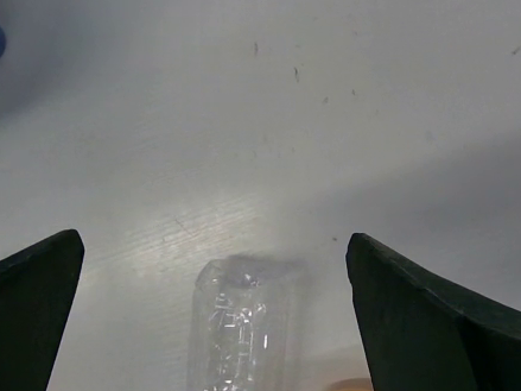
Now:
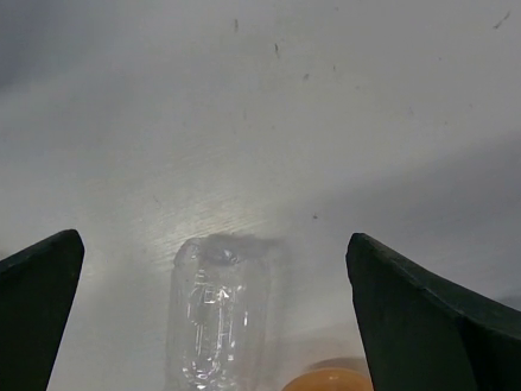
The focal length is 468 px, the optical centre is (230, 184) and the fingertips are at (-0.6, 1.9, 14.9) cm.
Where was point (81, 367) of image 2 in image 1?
[102, 386]
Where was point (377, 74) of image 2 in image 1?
[396, 98]
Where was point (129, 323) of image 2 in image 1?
[150, 344]
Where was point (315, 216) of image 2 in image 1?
[334, 238]
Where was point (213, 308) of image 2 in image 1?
[234, 331]
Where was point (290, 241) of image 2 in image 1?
[309, 263]
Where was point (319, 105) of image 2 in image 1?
[339, 128]
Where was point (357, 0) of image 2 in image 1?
[376, 25]
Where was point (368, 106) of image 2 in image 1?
[387, 129]
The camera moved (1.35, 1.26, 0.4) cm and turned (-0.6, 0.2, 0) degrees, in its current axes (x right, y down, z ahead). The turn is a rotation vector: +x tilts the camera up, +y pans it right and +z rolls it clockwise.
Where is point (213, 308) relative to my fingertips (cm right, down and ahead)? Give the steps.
Match in image 1: (234, 331)
Lens distortion: small
With the camera's turn undone = (234, 331) rotated by (0.6, -0.2, 0) degrees = (232, 326)
Shift in x = 232 - 213 = 19 px
Pixels from centre = 232 - 230 = 2 px
Depth = (focal length × move right - pixels from centre × move ahead) / shift = (468 × 1.35 - 2 × 0.4) / 19 = (631.8 - 0.8) / 19 = 631 / 19 = 33.2 cm
Right of the camera = (x - centre x) × depth / focal length = (213 - 230) × 33.2 / 468 = -1.2 cm
Down from the camera = (y - centre y) × depth / focal length = (308 - 184) × 33.2 / 468 = 8.8 cm
Offset = (right, down, depth) - fingertips = (-1.2, 8.8, 33.2) - (-0.6, 1.9, 14.9) = (-0.6, 6.9, 18.3) cm
Is that point where the fingertips would close? no
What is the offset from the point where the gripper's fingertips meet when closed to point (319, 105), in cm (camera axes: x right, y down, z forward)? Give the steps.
Match in image 1: (339, 128)
Lens distortion: small
With the camera's turn undone = (339, 128) rotated by (0.6, -0.2, 0) degrees = (337, 123)
Shift in x = 337 - 319 = 18 px
Pixels from centre = 337 - 230 = 107 px
Depth = (focal length × move right - pixels from centre × move ahead) / shift = (468 × 1.35 - 107 × 0.4) / 18 = (631.8 - 42.8) / 18 = 589 / 18 = 32.7 cm
Right of the camera = (x - centre x) × depth / focal length = (319 - 230) × 32.7 / 468 = 6.2 cm
Down from the camera = (y - centre y) × depth / focal length = (105 - 184) × 32.7 / 468 = -5.5 cm
Offset = (right, down, depth) - fingertips = (6.2, -5.5, 32.7) - (-0.6, 1.9, 14.9) = (6.8, -7.4, 17.8) cm
Is that point where the fingertips would close? no
